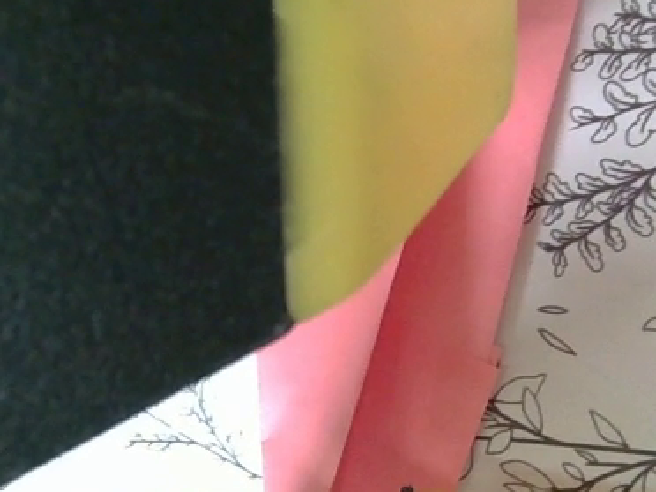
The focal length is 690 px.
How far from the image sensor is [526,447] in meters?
0.100

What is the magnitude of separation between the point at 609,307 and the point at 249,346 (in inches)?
2.78

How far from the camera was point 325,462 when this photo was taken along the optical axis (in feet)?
0.378

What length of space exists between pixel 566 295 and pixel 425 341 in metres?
0.022

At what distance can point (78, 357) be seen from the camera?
0.034m

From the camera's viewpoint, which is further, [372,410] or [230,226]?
[372,410]

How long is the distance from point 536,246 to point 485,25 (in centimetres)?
4.8

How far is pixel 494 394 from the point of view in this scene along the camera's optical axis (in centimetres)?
10.2

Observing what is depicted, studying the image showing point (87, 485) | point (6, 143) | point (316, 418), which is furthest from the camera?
point (87, 485)

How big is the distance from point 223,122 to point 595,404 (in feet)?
0.257

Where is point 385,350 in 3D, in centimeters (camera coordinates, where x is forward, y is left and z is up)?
(11.0, -0.9, -1.7)

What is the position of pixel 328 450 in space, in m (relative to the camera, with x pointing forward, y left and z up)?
(0.115, 0.000, -0.034)

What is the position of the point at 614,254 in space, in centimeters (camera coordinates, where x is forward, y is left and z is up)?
(9.4, -3.8, -0.1)

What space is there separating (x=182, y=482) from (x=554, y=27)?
107 mm

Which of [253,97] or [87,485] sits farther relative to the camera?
[87,485]

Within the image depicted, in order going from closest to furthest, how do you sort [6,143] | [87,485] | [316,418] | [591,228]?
[6,143], [591,228], [316,418], [87,485]

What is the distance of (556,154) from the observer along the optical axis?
0.098 metres

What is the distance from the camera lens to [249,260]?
1.43 inches

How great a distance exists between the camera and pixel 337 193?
0.039m

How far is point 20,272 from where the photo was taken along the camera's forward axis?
0.032 metres

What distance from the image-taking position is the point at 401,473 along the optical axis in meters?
0.109

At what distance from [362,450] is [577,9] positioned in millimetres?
74

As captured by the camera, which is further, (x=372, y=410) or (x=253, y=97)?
(x=372, y=410)
